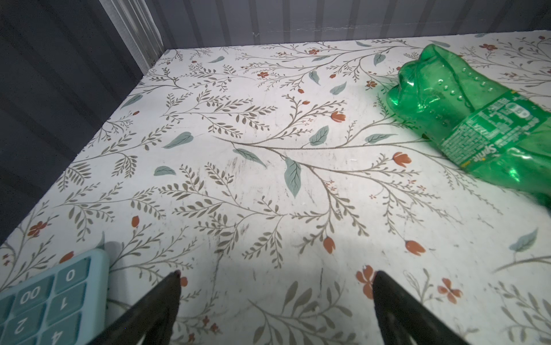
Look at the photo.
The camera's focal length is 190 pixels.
### Where along the depth axis is the blue calculator, counting from the camera in mm? Reply in plain English.
In this image, the depth of the blue calculator is roughly 109mm.

### How much up-down offset separates the green bottle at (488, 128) from the TCP's approach line in the tool frame in mm? Reply in plain English.
For the arm to point straight at the green bottle, its up/down shift in the gripper's own frame is 51mm up.

### From the jaws, how far left or right is the green bottle in mm? Reply in plain English.
Measured sideways from the fingers, the position of the green bottle is 156mm right.

